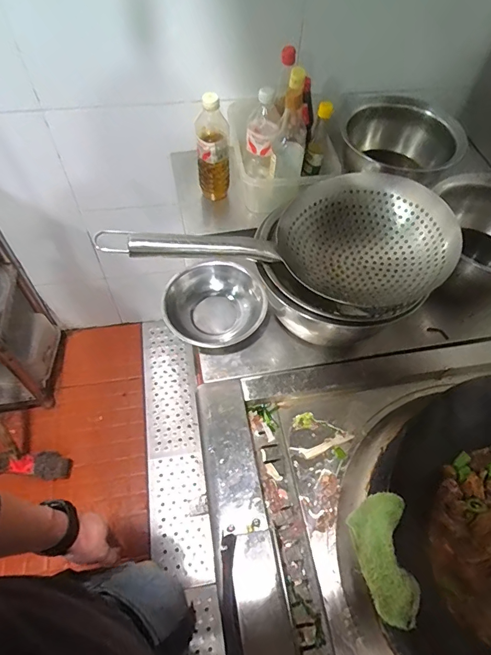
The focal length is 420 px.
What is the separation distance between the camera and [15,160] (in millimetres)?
1066

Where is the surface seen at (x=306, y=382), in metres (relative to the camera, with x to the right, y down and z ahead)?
(0.117, 0.104, 0.797)

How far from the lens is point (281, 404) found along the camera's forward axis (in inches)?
31.62

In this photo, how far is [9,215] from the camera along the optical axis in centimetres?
121.8

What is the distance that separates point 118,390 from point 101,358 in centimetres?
17.0

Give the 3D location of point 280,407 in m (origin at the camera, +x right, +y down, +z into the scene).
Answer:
(0.067, 0.154, 0.803)

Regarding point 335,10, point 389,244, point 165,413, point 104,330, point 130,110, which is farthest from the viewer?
point 104,330

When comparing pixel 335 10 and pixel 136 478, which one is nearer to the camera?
pixel 335 10

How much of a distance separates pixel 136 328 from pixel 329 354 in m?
1.138

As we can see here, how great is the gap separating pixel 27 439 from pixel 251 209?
1.152 meters

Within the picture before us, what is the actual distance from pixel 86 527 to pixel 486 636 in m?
0.531

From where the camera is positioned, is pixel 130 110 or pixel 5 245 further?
pixel 5 245

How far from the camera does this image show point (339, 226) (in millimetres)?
760

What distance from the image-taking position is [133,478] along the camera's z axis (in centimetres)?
142.0

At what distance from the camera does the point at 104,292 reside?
1596 mm

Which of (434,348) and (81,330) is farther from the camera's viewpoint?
(81,330)

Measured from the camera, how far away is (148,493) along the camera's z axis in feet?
4.561

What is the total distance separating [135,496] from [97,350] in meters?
0.610

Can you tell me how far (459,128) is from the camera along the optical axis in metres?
0.918

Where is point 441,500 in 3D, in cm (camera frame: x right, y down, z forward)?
(27.7, 24.3, 59.1)

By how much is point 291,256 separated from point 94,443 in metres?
1.135

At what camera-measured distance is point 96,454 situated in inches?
57.24

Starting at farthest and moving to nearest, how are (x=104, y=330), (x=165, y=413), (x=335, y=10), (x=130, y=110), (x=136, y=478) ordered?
(x=104, y=330)
(x=165, y=413)
(x=136, y=478)
(x=130, y=110)
(x=335, y=10)
